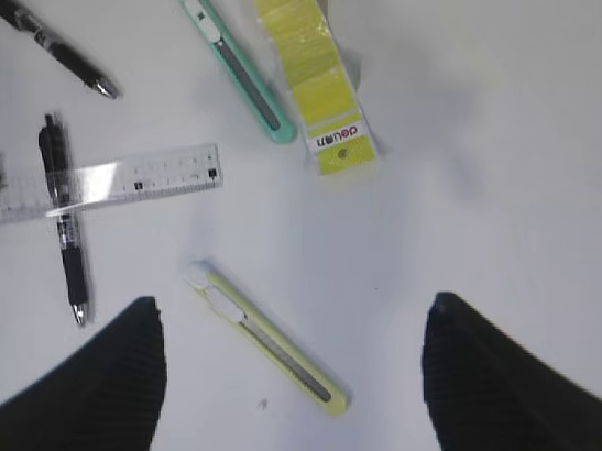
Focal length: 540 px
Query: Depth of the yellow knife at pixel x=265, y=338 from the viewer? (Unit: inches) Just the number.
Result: 13.2
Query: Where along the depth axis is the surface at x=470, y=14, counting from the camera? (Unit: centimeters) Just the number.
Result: 31.4
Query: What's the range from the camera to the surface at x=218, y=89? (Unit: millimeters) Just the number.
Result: 347
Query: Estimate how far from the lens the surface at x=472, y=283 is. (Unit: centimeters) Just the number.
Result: 31.8
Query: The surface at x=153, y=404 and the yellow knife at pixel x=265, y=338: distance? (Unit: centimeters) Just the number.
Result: 22.6
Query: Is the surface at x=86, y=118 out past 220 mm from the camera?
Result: Yep
